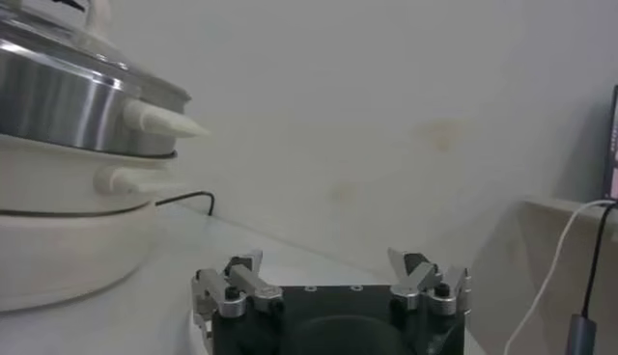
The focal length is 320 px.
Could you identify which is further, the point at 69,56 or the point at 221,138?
the point at 221,138

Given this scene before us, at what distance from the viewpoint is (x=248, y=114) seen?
0.687 meters

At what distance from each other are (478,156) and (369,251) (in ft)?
0.978

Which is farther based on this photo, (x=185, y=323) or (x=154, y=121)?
(x=185, y=323)

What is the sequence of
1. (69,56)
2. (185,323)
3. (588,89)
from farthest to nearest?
(588,89), (185,323), (69,56)

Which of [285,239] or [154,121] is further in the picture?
[285,239]

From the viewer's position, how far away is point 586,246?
50.0cm

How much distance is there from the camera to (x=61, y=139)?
0.236 metres

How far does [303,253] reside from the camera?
2.087 ft

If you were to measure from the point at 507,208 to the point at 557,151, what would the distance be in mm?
152

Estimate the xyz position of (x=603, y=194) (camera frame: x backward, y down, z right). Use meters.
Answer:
(-0.563, 0.020, 0.523)

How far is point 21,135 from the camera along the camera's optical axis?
22.0 cm

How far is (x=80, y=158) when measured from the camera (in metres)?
0.248

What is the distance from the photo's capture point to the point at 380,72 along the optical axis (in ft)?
2.135

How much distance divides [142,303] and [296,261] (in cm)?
29.7

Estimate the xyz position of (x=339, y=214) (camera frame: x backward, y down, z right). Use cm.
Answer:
(-67.4, 6.6, 5.9)

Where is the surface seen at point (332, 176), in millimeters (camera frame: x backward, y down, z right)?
(-671, -15, 44)

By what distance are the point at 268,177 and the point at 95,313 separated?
425mm

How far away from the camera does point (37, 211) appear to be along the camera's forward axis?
24.1cm

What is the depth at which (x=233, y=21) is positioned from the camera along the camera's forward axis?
689 millimetres

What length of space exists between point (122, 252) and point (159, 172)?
8.8 centimetres

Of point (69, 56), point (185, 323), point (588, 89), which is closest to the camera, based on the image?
point (69, 56)

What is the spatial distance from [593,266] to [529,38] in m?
0.458
